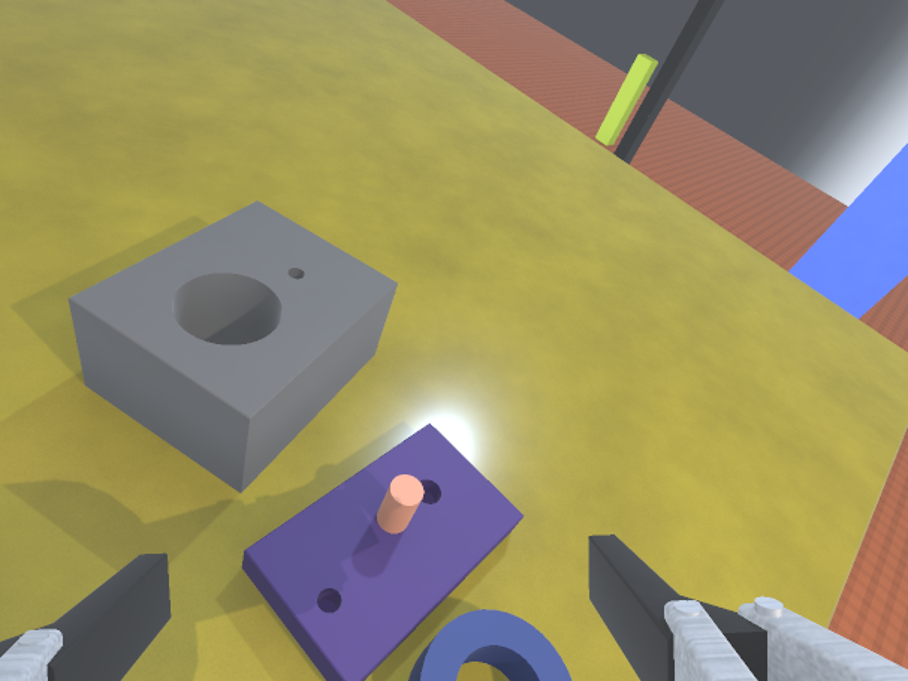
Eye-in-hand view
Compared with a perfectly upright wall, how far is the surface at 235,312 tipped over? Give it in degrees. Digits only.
0
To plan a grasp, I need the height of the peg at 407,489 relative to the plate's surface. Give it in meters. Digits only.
0.022
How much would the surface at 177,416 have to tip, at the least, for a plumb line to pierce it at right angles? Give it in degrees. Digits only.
90
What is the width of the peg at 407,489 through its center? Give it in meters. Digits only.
0.013
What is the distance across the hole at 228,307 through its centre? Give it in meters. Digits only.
0.042
